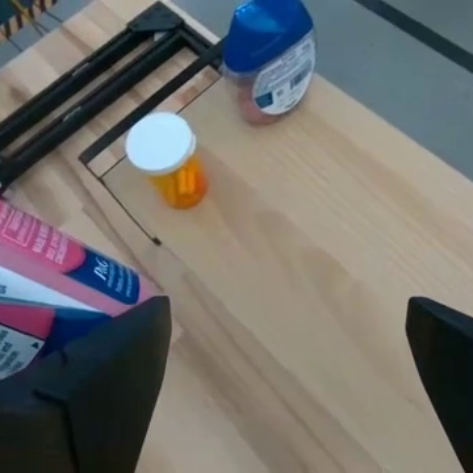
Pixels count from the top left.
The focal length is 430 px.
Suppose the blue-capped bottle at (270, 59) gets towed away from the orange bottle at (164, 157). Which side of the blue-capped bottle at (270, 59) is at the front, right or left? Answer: Right
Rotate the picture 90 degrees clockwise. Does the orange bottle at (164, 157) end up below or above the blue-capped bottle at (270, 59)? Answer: Above
